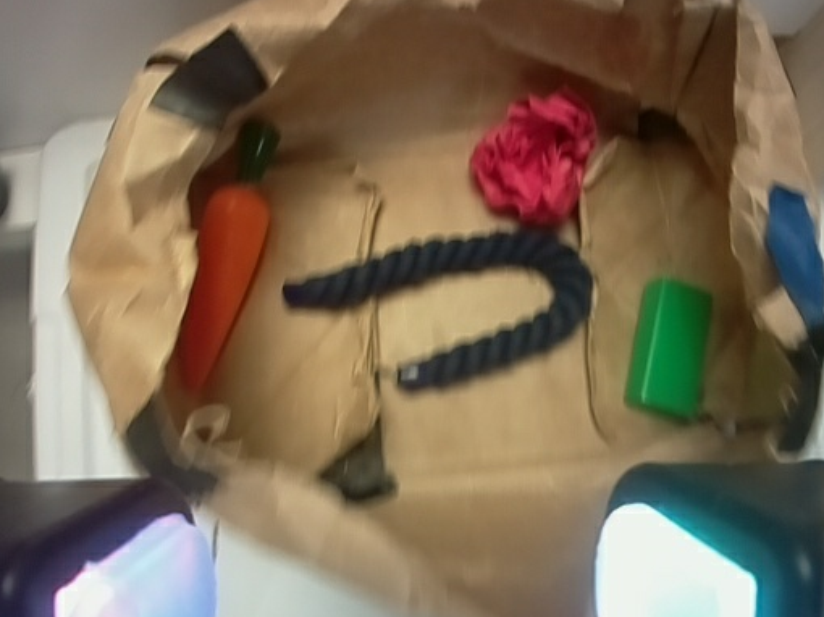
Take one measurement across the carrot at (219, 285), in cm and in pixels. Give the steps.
Actual span ≈ 13.1 cm
Edges: (195, 393), (258, 121)
Span in the image = √((258 − 195)² + (393 − 121)²) = 279 px
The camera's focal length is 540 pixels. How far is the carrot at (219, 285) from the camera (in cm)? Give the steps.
Depth = focal length × actual span / span in the image = 540 × 13.1 / 279 = 25.4 cm
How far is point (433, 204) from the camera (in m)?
0.267
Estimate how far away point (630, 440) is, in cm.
24.4
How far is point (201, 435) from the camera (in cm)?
13.3
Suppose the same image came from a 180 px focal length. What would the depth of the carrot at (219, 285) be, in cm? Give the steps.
Depth = focal length × actual span / span in the image = 180 × 13.1 / 279 = 8.5 cm
